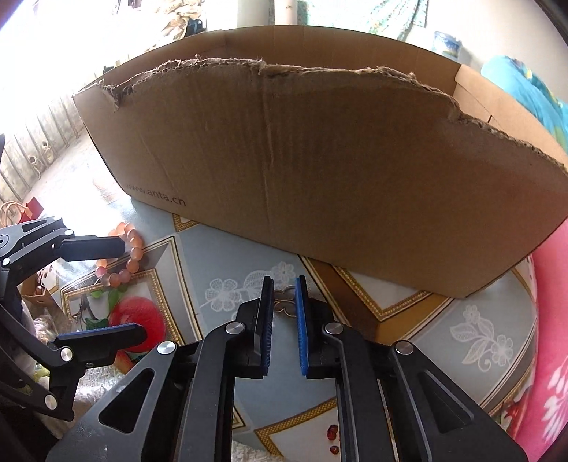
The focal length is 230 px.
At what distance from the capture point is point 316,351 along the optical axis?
0.070m

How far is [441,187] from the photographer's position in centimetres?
5.5

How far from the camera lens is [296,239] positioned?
116mm

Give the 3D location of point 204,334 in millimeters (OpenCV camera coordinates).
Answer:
(-45, 58, 112)

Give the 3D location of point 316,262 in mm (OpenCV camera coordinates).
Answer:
(20, 19, 134)

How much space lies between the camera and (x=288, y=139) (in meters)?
0.064

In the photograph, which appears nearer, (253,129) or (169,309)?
(253,129)

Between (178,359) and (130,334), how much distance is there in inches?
1.96

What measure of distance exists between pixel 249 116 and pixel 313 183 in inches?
1.24

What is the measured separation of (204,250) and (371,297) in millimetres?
110

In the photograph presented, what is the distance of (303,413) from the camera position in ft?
0.285

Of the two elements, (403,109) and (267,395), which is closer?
(403,109)

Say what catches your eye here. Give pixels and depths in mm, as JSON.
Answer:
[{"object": "small gold ornament", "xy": [285, 302], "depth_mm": 124}, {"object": "torn cardboard box", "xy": [318, 173], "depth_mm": 72}]

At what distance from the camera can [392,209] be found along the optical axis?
72mm

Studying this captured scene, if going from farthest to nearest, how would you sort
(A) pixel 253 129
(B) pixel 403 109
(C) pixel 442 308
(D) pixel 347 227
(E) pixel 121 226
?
1. (E) pixel 121 226
2. (C) pixel 442 308
3. (D) pixel 347 227
4. (A) pixel 253 129
5. (B) pixel 403 109

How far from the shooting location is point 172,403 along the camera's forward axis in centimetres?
4.7

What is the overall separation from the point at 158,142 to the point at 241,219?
0.059 m

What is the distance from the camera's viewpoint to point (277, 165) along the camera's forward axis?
0.248ft
